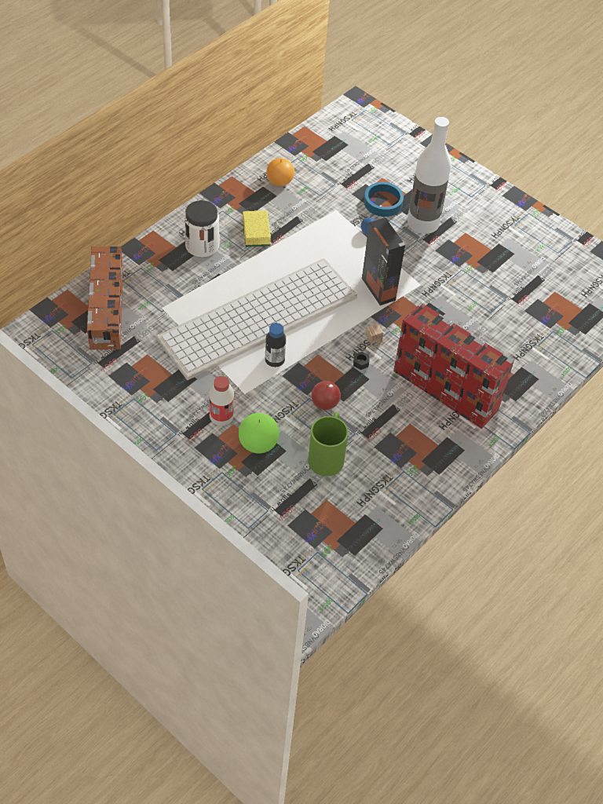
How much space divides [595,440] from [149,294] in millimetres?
1594

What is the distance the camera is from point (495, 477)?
137.64 inches

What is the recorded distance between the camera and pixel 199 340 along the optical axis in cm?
253.1

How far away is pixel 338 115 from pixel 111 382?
0.986 m

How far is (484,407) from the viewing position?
2398mm

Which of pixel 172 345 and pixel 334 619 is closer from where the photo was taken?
pixel 334 619

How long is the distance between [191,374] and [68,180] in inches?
20.88

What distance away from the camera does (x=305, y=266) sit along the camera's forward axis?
2.676 metres

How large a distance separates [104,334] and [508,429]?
0.858 metres

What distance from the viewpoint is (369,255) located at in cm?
259.5

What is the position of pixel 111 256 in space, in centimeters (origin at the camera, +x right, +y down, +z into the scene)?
(-41.1, -31.6, 259.5)

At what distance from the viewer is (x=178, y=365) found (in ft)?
8.183

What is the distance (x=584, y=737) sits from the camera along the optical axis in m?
3.044

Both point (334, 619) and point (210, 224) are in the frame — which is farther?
point (210, 224)

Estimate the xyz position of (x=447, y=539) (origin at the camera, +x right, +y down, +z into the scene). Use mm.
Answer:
(412, 387, 3365)

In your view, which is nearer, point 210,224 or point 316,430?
point 316,430

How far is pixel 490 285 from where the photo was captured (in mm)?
2688
